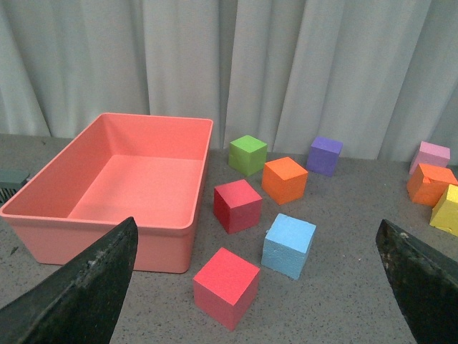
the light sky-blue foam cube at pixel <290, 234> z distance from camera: 40.4 centimeters
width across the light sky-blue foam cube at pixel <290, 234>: 6.0 centimeters
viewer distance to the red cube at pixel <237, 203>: 45.4 centimeters
